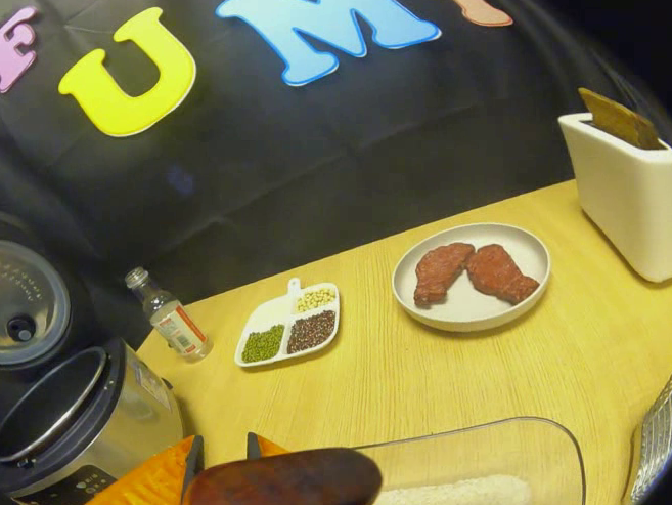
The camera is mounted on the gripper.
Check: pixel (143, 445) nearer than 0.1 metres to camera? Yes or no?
No
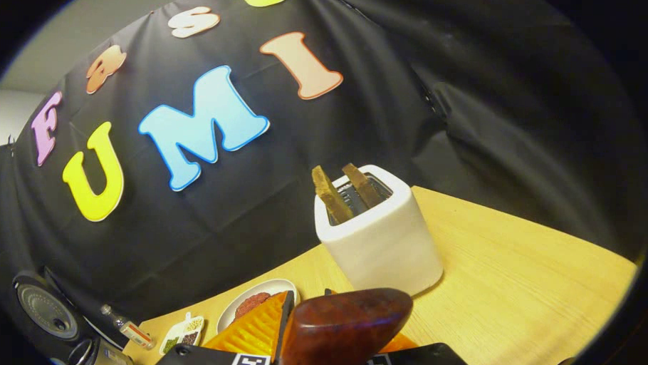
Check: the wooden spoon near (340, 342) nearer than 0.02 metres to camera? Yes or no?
No
